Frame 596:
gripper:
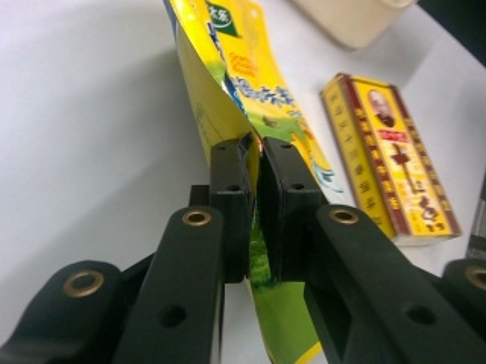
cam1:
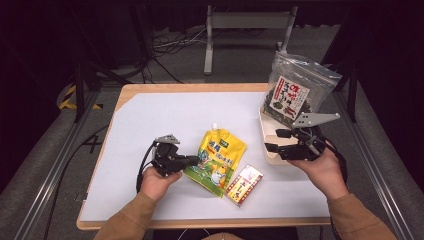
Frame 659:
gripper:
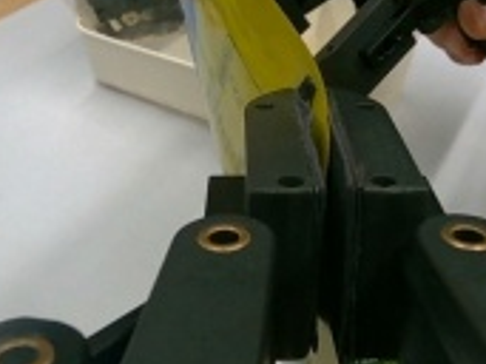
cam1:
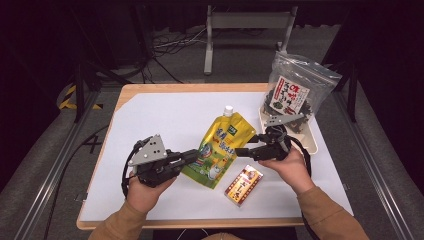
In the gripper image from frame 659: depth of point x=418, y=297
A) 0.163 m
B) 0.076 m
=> B
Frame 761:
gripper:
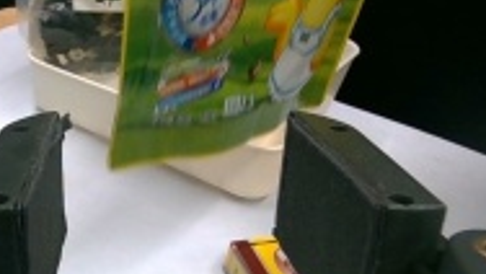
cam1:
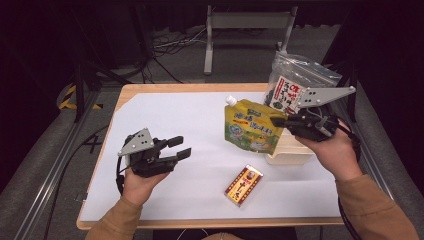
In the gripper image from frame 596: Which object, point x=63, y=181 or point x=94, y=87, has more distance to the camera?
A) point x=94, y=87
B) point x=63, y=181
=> A
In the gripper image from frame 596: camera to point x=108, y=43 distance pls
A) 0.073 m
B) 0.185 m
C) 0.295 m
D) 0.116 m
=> B
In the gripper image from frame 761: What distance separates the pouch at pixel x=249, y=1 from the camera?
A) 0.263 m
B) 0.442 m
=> A
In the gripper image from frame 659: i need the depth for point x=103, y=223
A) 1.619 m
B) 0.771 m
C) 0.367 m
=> C
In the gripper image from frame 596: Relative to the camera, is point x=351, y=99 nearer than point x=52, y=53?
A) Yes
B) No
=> B
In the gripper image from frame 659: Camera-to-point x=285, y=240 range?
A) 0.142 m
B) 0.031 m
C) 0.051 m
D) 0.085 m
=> D
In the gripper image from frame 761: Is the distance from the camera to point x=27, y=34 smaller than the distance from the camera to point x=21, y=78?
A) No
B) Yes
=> B
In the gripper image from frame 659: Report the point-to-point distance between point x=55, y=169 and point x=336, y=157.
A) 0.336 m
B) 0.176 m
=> A
